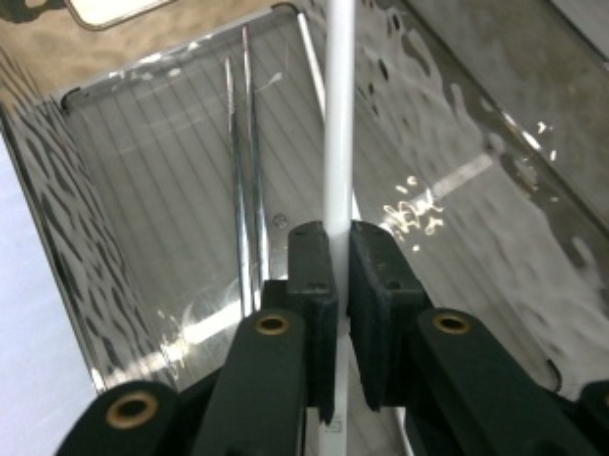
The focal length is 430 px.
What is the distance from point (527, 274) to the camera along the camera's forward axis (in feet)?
0.574

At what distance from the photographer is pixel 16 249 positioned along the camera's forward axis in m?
0.207

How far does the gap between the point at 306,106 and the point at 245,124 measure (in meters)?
0.035

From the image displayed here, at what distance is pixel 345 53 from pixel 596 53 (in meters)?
0.125

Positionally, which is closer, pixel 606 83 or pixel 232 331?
pixel 606 83

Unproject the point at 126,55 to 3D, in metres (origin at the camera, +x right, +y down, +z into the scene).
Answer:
(-0.102, -0.098, 0.240)

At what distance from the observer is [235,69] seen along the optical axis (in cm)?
24.3

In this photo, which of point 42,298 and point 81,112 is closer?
point 42,298

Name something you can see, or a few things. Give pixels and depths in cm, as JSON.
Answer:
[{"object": "thin white plastic chopstick", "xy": [337, 110], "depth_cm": 8.6}, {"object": "metal chopsticks", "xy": [239, 190], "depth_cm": 21.5}]

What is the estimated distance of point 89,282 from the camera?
14.3 cm

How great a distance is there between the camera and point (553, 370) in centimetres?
18.6

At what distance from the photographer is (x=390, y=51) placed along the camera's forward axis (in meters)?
0.190

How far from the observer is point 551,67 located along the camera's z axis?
174 mm

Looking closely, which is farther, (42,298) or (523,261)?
(42,298)

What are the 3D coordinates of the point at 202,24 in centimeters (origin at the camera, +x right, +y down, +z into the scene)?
(-6.0, -11.9, 24.8)

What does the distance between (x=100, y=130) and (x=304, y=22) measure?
0.435 feet

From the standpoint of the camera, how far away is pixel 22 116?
161 millimetres

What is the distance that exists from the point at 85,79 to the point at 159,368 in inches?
6.68
